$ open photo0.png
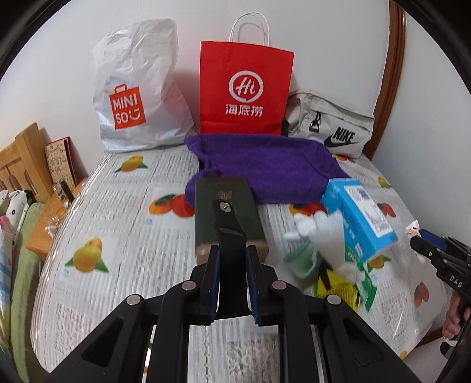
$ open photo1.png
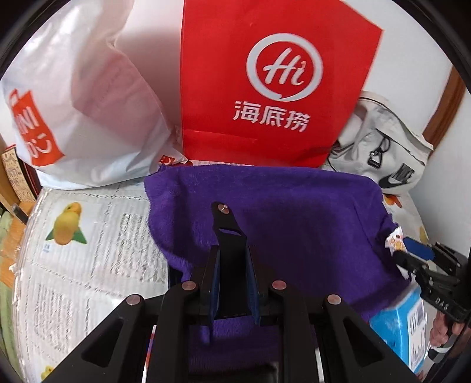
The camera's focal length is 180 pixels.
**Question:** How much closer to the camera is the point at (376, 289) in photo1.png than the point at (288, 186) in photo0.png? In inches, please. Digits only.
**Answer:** 4.9

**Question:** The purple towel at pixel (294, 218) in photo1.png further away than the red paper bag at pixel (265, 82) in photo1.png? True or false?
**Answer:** True

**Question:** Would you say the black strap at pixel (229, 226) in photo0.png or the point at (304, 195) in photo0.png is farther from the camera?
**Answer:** point at (304, 195) in photo0.png

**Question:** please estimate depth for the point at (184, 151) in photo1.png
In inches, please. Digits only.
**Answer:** 9.9

